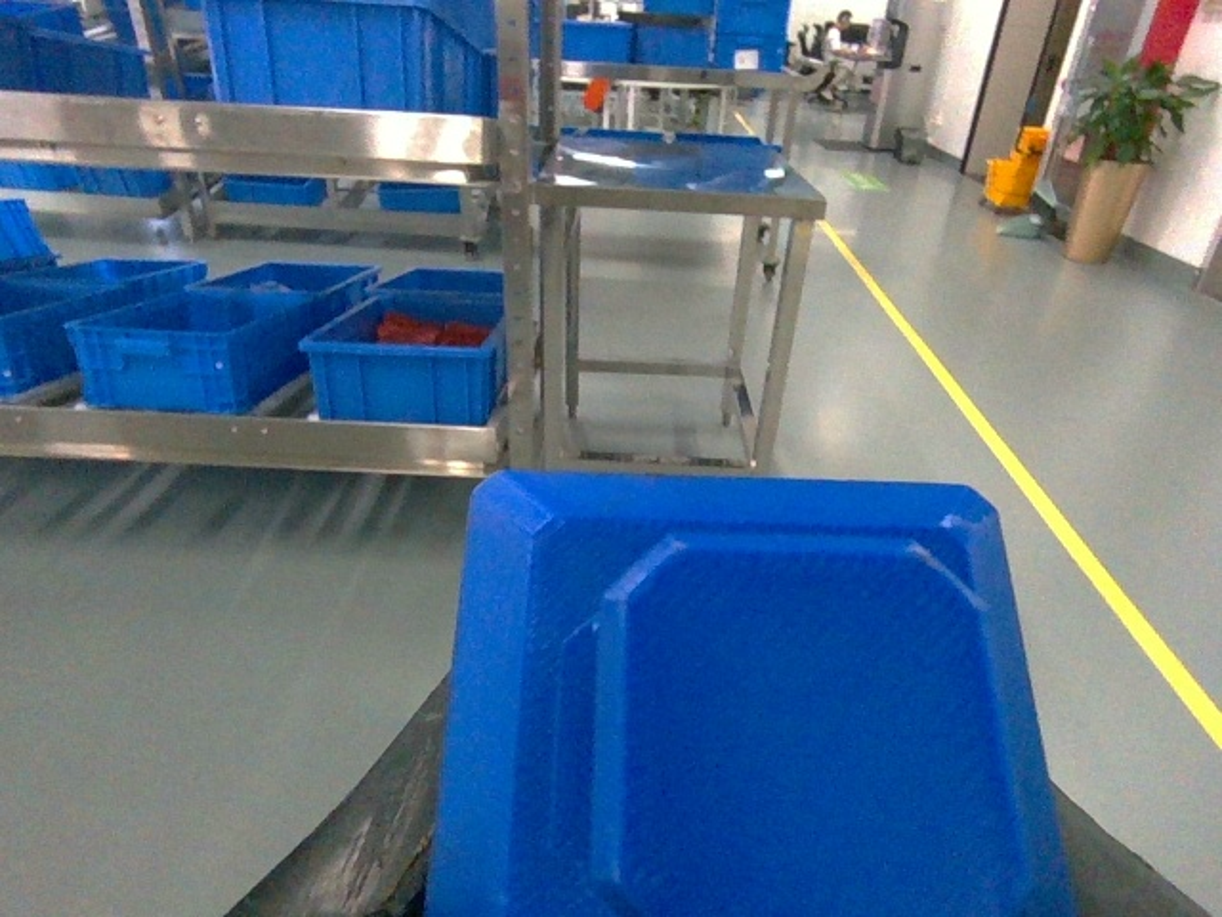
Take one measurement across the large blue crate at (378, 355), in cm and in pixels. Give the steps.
Real span: about 36.8 cm
Endpoints: (305, 352), (504, 362)
Span in pixels = sqrt((504 - 305)^2 + (362 - 352)^2) = 199 px
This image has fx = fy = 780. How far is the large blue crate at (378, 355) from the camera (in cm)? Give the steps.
Depth = focal length * real span / span in pixels = 780 * 36.8 / 199 = 144.2 cm
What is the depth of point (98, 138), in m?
1.19
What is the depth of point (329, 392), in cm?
146.5
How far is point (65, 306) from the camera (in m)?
1.61
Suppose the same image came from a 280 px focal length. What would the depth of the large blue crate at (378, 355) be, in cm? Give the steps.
Depth = focal length * real span / span in pixels = 280 * 36.8 / 199 = 51.8 cm
